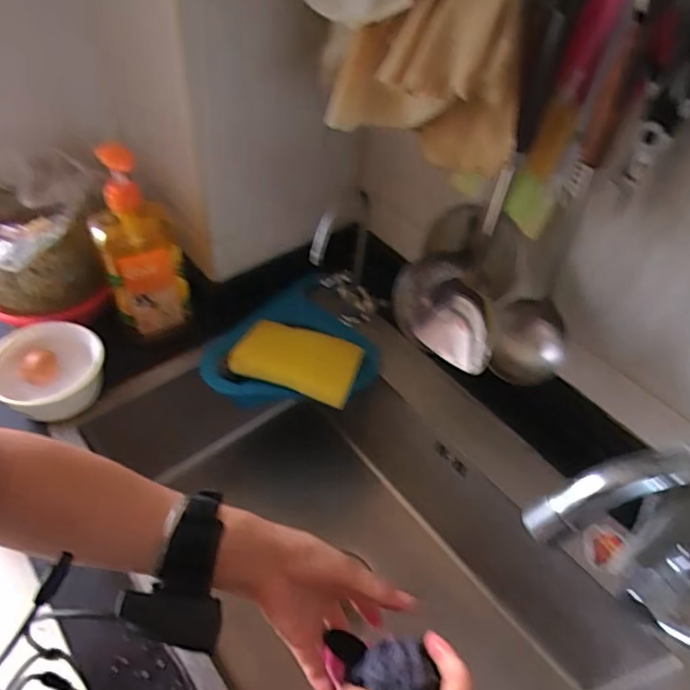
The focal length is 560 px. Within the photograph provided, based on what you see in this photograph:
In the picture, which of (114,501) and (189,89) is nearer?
(114,501)

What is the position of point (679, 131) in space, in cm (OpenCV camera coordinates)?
(26.1, -16.6, 43.5)

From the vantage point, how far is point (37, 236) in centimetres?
67.0

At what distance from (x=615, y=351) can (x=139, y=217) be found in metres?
0.589

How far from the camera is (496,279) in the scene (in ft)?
2.032

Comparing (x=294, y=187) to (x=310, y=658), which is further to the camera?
(x=294, y=187)

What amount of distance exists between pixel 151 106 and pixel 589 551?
81.1cm

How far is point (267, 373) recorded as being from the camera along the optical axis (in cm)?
71.5

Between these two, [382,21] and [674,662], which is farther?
[674,662]

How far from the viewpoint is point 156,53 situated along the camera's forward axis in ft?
2.366

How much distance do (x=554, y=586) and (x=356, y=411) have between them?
1.176 ft

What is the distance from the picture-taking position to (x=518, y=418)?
0.710m

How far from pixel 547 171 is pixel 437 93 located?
141mm

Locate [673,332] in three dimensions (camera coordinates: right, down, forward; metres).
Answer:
(0.328, -0.013, 0.559)

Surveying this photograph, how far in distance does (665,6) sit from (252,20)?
429mm

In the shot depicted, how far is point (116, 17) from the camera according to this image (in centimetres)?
72.0

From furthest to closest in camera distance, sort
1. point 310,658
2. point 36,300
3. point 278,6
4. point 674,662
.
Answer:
point 36,300, point 278,6, point 674,662, point 310,658

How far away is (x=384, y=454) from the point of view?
859mm

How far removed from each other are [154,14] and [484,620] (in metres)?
0.885

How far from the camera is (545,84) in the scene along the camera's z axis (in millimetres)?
448

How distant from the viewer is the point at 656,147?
452mm

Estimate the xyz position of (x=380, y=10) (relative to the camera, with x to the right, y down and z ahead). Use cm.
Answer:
(2.9, -27.5, 45.9)

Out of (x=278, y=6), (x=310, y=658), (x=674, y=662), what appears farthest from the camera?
(x=278, y=6)
